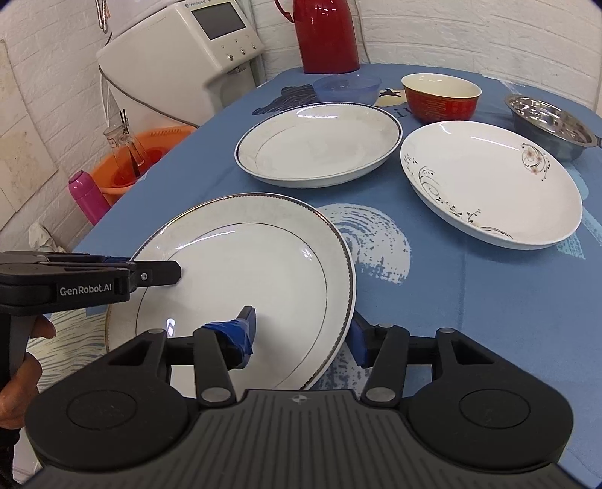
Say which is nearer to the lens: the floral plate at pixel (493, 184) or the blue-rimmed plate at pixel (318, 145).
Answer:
the floral plate
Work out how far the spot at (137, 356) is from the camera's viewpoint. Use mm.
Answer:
about 74 millimetres
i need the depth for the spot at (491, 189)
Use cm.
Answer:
about 21.5 centimetres
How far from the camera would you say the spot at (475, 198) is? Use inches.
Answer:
about 8.3 inches
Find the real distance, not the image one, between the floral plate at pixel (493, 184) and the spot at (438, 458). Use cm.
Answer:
about 25.9 centimetres
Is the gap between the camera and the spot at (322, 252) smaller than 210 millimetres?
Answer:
yes
